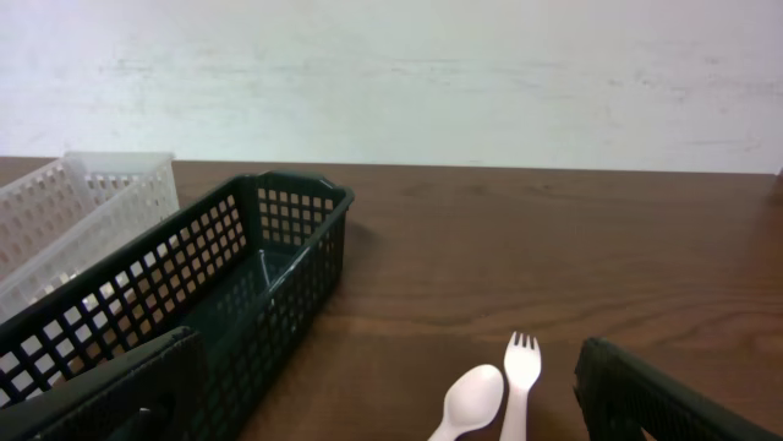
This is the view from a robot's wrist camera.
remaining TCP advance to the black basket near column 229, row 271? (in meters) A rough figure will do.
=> 0.26 m.
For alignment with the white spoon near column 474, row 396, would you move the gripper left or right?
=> Easy: right.
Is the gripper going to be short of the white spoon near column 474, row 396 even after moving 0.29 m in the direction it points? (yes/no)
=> no
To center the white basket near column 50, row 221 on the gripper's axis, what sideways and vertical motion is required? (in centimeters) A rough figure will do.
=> It's 32 cm left and 9 cm down.
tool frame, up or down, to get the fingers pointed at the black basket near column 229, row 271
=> Move the gripper down.
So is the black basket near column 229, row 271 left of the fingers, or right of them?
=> For the black basket near column 229, row 271, it's left.
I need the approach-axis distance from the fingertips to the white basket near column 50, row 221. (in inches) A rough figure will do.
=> 10 in in the pointing direction.
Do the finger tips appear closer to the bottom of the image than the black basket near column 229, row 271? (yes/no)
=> Yes.
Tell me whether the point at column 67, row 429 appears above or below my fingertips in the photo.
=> In the photo, the point at column 67, row 429 is below the fingertips.
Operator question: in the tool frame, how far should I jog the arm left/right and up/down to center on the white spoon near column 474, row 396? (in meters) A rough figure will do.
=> The gripper should go 0.06 m right and 0.15 m down.
